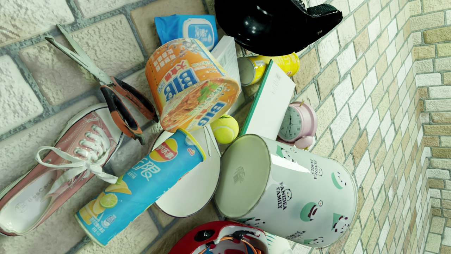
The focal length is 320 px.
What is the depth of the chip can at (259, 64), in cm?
83.3
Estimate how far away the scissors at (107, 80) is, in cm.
51.5
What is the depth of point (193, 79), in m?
0.516
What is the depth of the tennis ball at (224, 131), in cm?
71.4
